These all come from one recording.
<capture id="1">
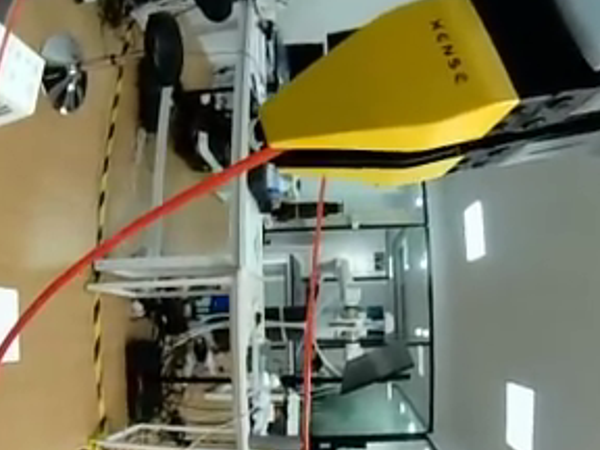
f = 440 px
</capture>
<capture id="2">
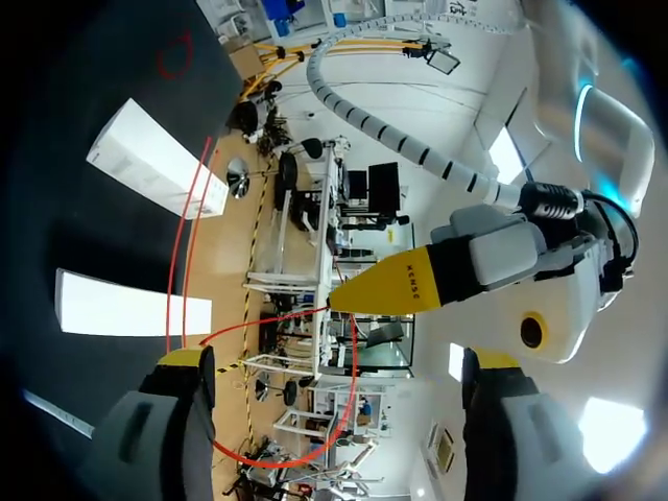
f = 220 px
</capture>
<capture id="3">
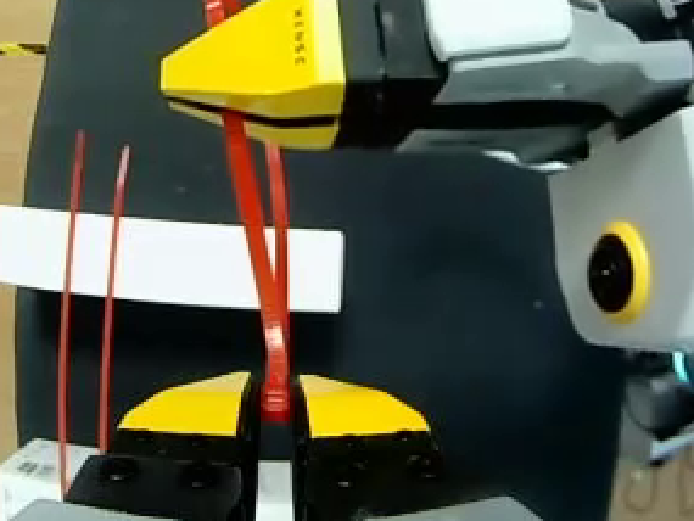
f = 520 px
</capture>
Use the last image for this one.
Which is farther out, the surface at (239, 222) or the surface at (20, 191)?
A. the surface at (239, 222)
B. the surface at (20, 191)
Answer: B. the surface at (20, 191)
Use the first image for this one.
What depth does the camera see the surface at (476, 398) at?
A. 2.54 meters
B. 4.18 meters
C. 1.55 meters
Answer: B. 4.18 meters
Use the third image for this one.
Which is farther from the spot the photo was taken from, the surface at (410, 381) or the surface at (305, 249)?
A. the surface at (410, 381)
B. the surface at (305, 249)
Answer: A. the surface at (410, 381)
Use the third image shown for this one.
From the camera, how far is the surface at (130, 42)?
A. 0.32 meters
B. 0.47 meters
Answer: B. 0.47 meters
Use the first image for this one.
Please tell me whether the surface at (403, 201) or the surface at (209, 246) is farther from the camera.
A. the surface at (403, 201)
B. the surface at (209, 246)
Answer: A. the surface at (403, 201)
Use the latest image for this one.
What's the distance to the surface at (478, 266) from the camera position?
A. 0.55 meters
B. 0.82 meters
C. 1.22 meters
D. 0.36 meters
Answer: A. 0.55 meters
